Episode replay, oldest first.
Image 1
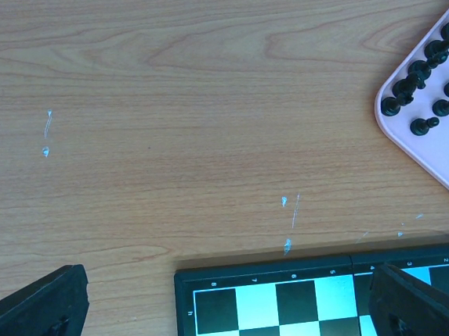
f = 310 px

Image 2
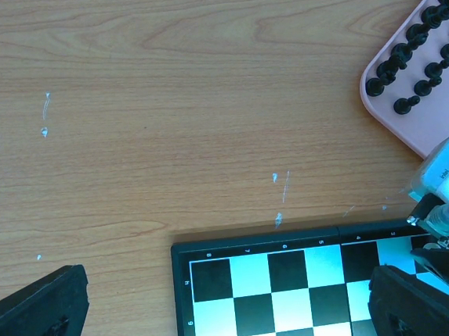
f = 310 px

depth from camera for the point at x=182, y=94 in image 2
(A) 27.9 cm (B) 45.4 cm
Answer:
A
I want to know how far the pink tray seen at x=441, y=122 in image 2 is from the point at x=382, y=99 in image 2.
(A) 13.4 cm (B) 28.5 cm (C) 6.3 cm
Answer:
C
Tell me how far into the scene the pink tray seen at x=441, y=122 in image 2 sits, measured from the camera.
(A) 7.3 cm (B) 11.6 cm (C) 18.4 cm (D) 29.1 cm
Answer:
D
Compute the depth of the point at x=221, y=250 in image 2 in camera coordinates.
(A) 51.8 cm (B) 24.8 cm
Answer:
B
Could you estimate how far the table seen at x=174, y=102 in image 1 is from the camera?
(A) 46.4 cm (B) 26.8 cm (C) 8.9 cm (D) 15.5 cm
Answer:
B
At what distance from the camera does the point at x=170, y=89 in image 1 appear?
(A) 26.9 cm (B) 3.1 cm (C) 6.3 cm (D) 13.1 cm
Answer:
A
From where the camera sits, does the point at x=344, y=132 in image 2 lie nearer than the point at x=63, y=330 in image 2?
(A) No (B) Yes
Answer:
A
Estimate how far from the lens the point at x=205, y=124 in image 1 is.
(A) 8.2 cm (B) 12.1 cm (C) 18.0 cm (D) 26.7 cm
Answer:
D
